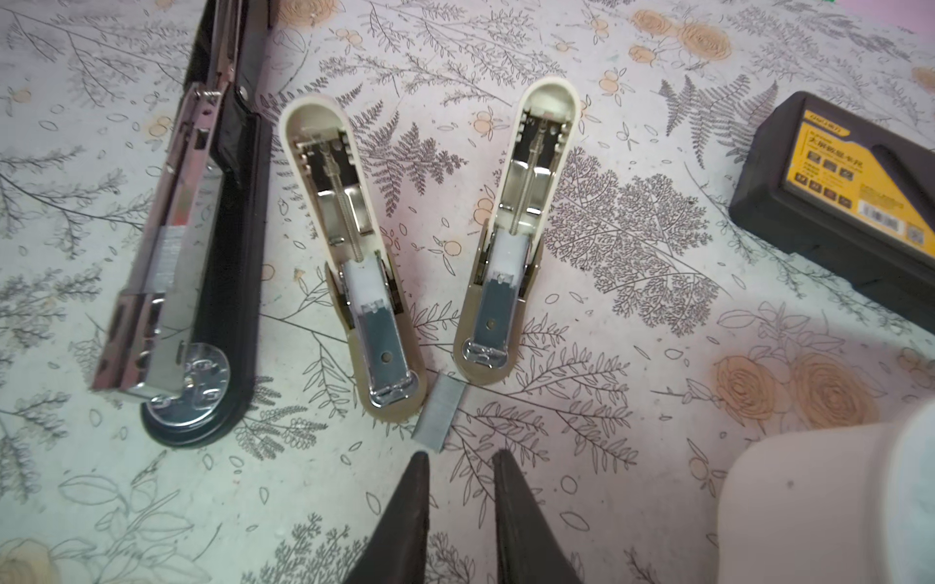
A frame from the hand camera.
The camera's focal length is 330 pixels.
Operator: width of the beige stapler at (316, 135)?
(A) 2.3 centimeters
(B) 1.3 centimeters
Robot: (A) 2.3 centimeters
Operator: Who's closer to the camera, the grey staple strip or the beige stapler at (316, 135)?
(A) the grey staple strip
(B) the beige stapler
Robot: (B) the beige stapler
